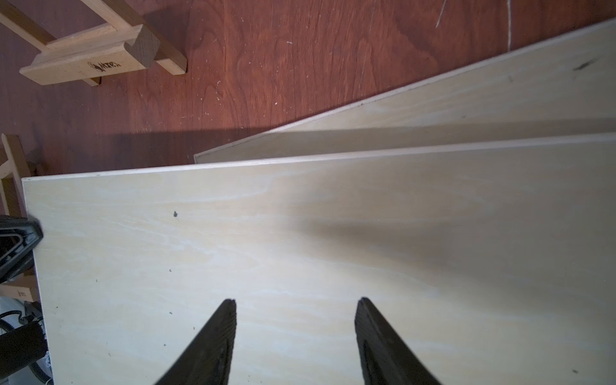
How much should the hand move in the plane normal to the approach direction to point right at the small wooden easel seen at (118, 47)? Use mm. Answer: 136 to the left, then 104 up
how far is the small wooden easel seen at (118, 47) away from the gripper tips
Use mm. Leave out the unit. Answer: 212
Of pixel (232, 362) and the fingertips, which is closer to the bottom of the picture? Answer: pixel (232, 362)
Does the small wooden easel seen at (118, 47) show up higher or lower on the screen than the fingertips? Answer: higher
